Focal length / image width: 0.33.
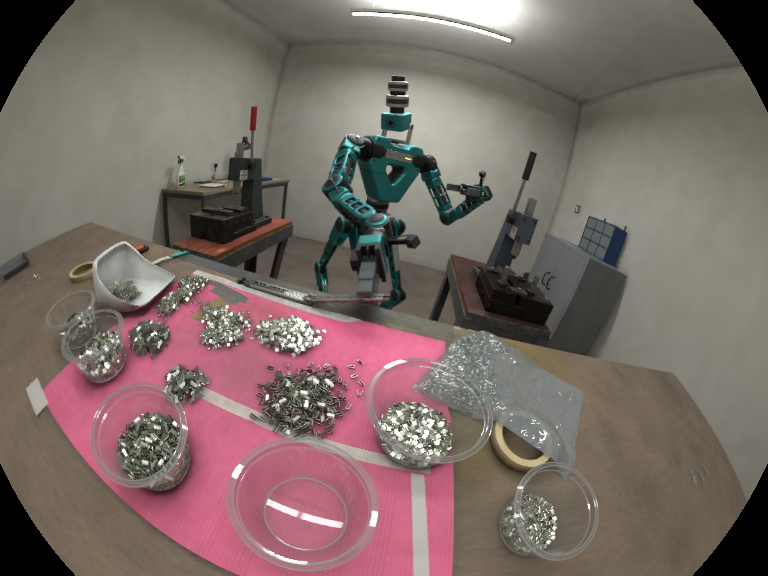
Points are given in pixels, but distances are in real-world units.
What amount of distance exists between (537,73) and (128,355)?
3.419 m

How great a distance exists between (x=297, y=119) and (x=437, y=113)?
1.647m

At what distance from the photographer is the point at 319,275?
1410 millimetres

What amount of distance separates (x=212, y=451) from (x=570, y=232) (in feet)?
9.847

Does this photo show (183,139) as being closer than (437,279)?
Yes

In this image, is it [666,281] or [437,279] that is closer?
[666,281]

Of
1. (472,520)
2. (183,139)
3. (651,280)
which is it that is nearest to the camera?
(472,520)

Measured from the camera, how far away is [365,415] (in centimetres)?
29.2

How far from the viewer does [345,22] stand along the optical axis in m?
1.527

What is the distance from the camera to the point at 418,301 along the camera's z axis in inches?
87.29

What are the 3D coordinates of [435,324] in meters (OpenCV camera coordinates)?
(0.108, 0.077, 0.523)

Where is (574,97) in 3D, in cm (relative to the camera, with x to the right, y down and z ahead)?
(218.6, -218.6, 173.6)

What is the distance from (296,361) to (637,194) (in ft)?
7.799

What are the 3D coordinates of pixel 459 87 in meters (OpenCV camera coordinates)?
(0.825, -2.191, 2.089)

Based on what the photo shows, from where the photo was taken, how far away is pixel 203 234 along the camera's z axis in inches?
31.14

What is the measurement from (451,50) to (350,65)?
1.154 meters

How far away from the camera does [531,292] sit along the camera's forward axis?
70.9 cm

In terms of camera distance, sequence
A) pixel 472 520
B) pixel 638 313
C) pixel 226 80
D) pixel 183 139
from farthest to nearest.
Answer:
pixel 226 80, pixel 183 139, pixel 638 313, pixel 472 520

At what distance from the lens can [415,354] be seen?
420 millimetres

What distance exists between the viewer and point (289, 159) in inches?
107.01

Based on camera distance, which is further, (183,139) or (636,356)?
(183,139)

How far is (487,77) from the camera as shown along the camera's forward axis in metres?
1.968

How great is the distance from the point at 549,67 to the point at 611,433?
2.940 m
